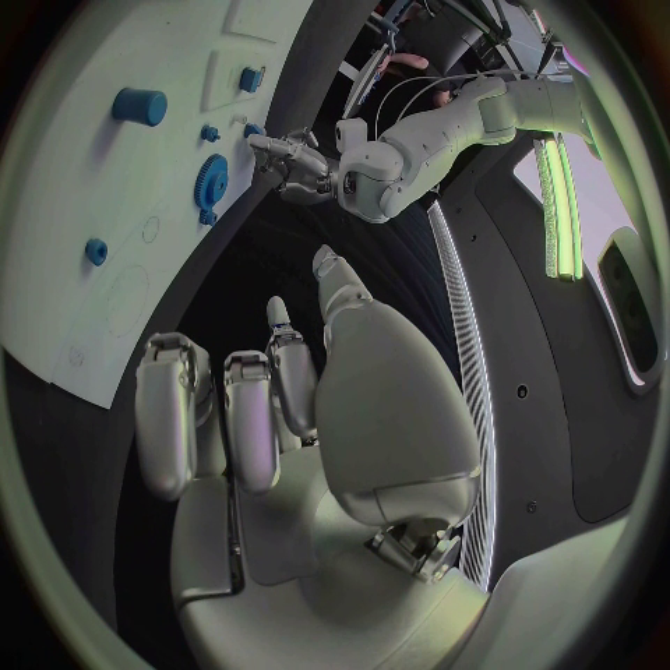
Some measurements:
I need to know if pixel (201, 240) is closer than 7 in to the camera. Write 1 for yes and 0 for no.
0
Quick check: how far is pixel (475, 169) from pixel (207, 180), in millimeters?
~3342 mm
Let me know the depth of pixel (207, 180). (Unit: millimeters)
~167 mm
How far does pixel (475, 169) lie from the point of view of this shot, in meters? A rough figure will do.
~1.86 m
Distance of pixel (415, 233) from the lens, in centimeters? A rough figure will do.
~180 cm
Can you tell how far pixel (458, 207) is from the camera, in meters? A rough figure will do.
~2.05 m
